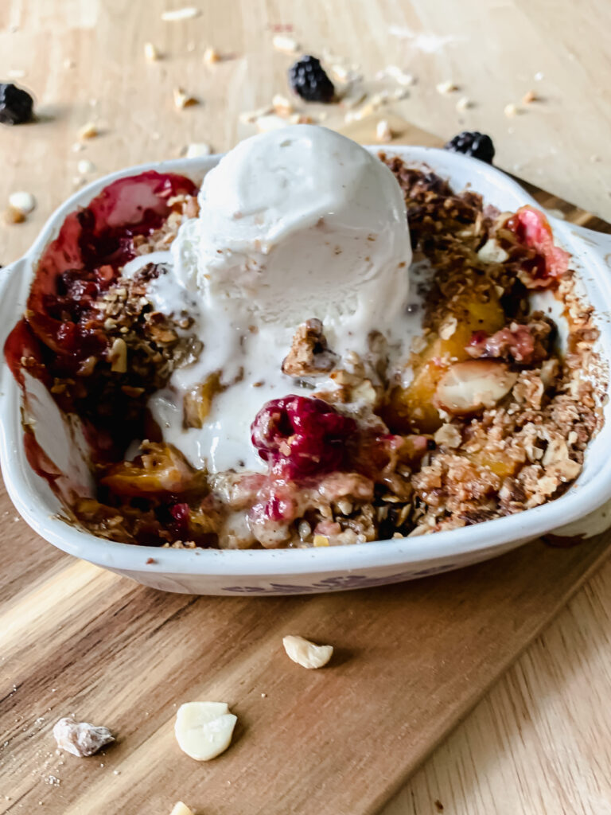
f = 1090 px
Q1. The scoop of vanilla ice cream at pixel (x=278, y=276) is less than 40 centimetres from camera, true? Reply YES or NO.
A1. YES

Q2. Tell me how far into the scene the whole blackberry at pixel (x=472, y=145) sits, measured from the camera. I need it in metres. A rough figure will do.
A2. 0.36 metres

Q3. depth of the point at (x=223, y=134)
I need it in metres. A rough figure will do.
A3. 0.44 metres

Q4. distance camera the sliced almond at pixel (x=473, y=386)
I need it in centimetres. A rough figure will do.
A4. 28 centimetres

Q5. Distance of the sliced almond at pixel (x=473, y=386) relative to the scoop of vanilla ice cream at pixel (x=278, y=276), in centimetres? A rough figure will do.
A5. 6 centimetres

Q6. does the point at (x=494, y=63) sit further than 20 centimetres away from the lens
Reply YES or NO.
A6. YES

